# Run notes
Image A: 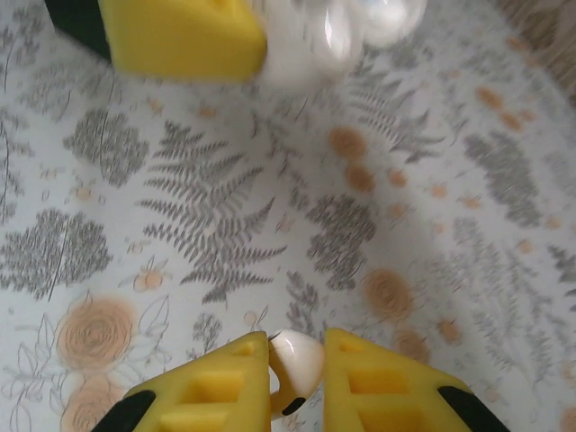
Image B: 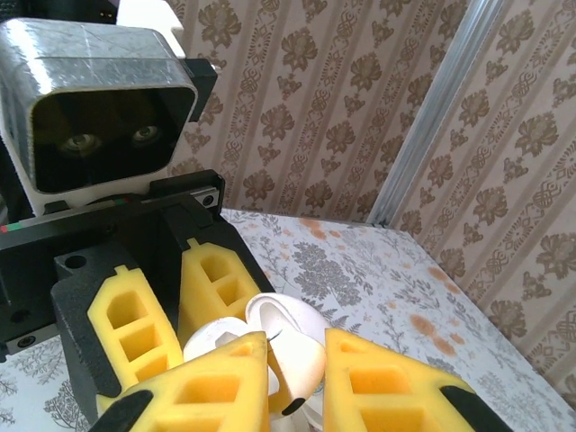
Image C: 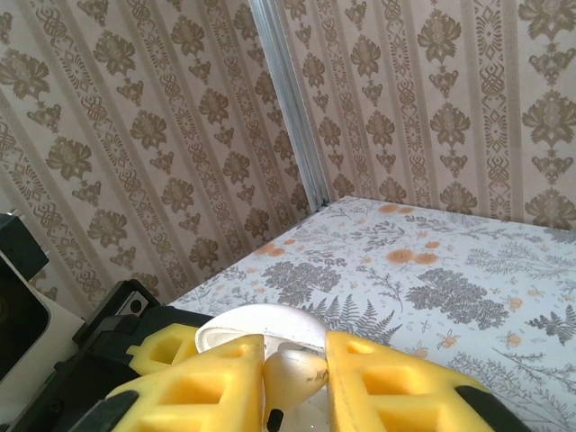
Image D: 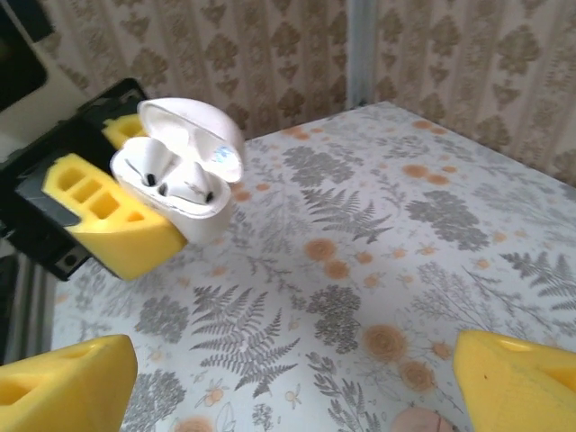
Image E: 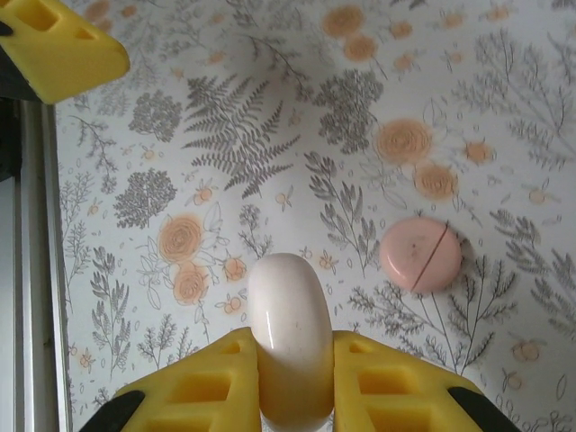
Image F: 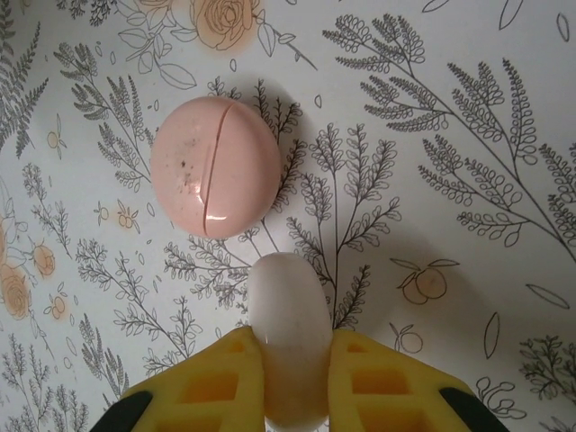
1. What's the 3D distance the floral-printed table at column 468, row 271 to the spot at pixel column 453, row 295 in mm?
9 millimeters
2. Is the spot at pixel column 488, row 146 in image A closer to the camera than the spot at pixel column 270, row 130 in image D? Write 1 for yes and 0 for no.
1
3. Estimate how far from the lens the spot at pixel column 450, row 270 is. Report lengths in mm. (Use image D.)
408 millimeters
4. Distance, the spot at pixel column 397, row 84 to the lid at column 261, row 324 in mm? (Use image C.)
601 millimeters
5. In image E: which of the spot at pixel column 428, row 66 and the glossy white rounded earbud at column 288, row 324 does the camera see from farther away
the spot at pixel column 428, row 66
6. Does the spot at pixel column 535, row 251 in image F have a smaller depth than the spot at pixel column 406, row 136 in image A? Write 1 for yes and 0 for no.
1
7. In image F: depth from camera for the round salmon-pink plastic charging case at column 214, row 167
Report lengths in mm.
112 millimeters
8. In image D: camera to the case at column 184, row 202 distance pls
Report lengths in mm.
120 millimeters
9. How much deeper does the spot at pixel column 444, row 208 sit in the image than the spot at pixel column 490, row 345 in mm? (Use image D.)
419 millimeters
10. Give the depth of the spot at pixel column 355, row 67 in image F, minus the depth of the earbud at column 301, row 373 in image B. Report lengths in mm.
30 millimeters
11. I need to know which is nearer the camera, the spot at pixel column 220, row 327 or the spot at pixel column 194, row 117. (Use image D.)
the spot at pixel column 194, row 117
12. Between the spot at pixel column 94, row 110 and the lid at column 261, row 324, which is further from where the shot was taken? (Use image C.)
the spot at pixel column 94, row 110
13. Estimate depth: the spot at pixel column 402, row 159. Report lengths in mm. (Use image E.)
266 millimeters
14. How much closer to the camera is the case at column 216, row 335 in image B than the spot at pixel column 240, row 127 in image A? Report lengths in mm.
205 millimeters
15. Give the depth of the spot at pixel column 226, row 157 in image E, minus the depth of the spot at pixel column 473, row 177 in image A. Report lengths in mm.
-49 millimeters
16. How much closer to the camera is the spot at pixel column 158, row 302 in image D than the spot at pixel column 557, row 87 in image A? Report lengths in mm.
99 millimeters
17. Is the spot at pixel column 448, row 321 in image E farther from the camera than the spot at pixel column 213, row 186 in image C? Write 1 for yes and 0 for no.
0
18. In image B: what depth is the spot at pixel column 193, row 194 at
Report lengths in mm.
161 millimeters
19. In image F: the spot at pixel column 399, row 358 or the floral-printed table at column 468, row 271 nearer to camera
the spot at pixel column 399, row 358
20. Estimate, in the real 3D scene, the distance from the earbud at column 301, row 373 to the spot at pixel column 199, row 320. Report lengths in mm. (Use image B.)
61 millimeters
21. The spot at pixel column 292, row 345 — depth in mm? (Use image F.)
80 millimeters
